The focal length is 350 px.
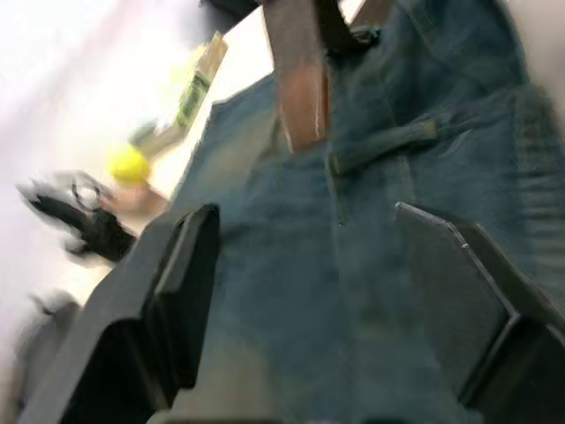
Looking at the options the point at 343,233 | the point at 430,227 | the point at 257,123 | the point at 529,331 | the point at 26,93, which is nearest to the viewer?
the point at 529,331

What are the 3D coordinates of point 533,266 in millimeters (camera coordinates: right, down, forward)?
(95, 20, 129)

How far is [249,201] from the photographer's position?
0.305 meters

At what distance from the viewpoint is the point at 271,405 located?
17.6 centimetres

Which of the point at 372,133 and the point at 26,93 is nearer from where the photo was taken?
the point at 372,133

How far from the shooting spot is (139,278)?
0.202ft

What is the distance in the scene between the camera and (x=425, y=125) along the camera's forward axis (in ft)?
0.653

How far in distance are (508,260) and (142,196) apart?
1.552 feet

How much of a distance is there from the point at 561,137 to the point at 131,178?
0.563m

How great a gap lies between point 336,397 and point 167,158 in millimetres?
536

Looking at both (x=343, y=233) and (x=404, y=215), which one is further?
(x=343, y=233)

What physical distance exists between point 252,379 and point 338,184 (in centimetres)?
13.0

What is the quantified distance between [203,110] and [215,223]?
55.3 cm

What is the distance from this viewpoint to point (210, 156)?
17.60 inches

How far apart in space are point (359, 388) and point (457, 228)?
0.338 feet

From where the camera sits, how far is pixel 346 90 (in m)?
0.268

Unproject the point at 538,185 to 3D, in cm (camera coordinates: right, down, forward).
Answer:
(10.8, -1.1, 14.3)

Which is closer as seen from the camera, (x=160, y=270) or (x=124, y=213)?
(x=160, y=270)

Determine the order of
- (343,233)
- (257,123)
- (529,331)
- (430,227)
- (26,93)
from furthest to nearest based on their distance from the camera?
(26,93)
(257,123)
(343,233)
(430,227)
(529,331)

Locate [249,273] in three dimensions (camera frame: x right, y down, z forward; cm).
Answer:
(-2.3, 4.4, 25.2)

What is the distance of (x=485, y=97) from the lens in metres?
0.185

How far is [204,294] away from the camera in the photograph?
0.249ft

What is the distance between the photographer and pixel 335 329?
0.563 feet
